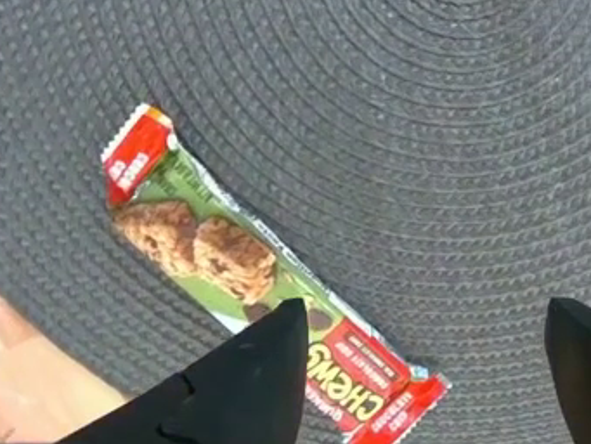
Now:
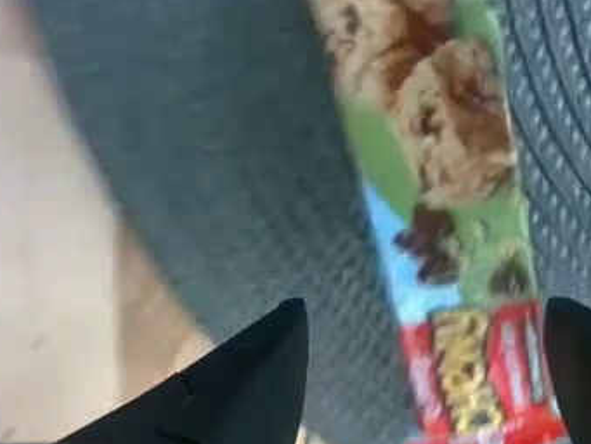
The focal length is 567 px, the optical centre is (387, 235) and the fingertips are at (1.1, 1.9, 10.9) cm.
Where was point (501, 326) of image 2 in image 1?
[337, 346]
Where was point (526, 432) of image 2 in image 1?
[416, 399]
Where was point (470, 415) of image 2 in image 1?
[361, 406]
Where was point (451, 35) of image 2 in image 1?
[199, 222]
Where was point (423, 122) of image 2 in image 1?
[216, 267]
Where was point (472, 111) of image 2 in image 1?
[235, 249]
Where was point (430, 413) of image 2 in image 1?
[336, 416]
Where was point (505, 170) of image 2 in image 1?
[272, 267]
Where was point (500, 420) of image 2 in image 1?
[381, 400]
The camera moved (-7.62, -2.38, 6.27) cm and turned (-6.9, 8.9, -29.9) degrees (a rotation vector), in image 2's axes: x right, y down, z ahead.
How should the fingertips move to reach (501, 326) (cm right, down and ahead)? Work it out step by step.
Match in image 1: (337, 346)
Lens distortion: small
With the camera's turn undone = (337, 346) rotated by (6.9, -8.9, 29.9) degrees = (219, 219)
Shift in x = 219 − 501 = -282 px
Pixels from centre = 219 − 387 = -168 px
Depth = (focal length × move right − pixels from centre × move ahead) / shift = (567 × (-7.62) − (-168) × 6.27) / (-282) = (-4320.54 − (-1053.36)) / (-282) = -3267.18 / (-282) = 11.6 cm
Right of the camera = (x − centre x) × depth / focal length = (501 − 387) × 11.6 / 567 = 2.3 cm
Down from the camera = (y − centre y) × depth / focal length = (326 − 235) × 11.6 / 567 = 1.9 cm
From the fingertips = (right, down, depth) − fingertips = (2.3, 1.9, 11.6) − (1.1, 1.9, 10.9) = (1.2, 0.0, 0.7) cm
Between the fingers? maybe
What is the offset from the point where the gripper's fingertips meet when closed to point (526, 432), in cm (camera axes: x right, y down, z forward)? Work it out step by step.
Match in image 1: (416, 399)
Lens distortion: small
With the camera's turn undone = (416, 399) rotated by (6.9, -8.9, 29.9) degrees = (264, 302)
Shift in x = 264 − 526 = -262 px
Pixels from centre = 264 − 387 = -123 px
Depth = (focal length × move right − pixels from centre × move ahead) / shift = (567 × (-7.62) − (-123) × 6.27) / (-262) = (-4320.54 − (-771.21)) / (-262) = -3549.33 / (-262) = 13.5 cm
Right of the camera = (x − centre x) × depth / focal length = (526 − 387) × 13.5 / 567 = 3.3 cm
Down from the camera = (y − centre y) × depth / focal length = (432 − 235) × 13.5 / 567 = 4.7 cm
From the fingertips = (right, down, depth) − fingertips = (3.3, 4.7, 13.5) − (1.1, 1.9, 10.9) = (2.2, 2.8, 2.6) cm
Between the fingers? no
